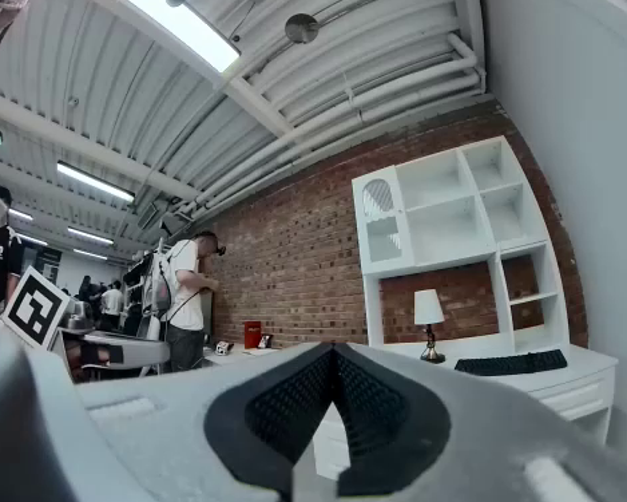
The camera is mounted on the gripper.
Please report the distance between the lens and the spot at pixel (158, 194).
3.04 m.
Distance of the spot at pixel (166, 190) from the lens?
2.64 m.
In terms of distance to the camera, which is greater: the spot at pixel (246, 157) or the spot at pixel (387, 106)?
The spot at pixel (246, 157).
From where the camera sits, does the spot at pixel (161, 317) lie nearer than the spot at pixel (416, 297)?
No.
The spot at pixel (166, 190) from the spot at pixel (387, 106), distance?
3.08 m.
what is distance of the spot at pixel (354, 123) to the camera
1.48 m.
